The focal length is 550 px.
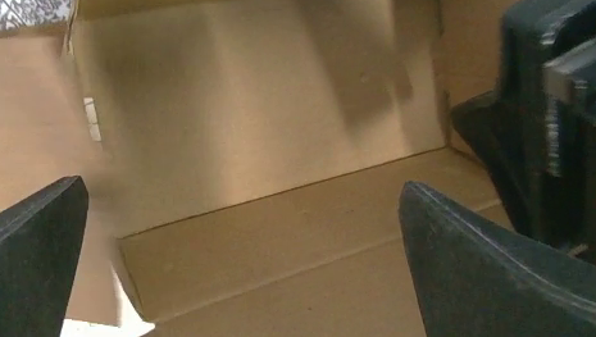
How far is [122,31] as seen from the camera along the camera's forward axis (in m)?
0.21

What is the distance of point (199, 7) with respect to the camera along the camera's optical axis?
0.22 meters

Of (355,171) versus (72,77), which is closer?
(72,77)

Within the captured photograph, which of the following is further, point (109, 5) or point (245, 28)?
point (245, 28)

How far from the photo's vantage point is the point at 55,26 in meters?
0.19

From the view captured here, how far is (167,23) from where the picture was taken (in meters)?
0.21

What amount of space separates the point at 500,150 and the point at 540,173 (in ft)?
0.17

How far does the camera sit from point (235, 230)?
232mm

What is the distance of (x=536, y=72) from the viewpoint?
14.0 cm

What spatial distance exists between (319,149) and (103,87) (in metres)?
0.10

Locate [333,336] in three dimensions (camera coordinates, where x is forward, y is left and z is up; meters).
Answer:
(0.184, -0.011, -0.054)

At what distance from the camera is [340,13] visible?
24.7cm

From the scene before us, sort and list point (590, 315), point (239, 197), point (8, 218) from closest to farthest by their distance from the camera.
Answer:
1. point (590, 315)
2. point (8, 218)
3. point (239, 197)

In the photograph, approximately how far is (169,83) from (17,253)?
0.13 m

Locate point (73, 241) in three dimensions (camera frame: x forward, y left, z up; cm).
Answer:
(13.7, 5.7, -1.8)

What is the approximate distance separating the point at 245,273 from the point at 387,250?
0.06 metres

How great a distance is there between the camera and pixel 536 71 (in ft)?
0.46
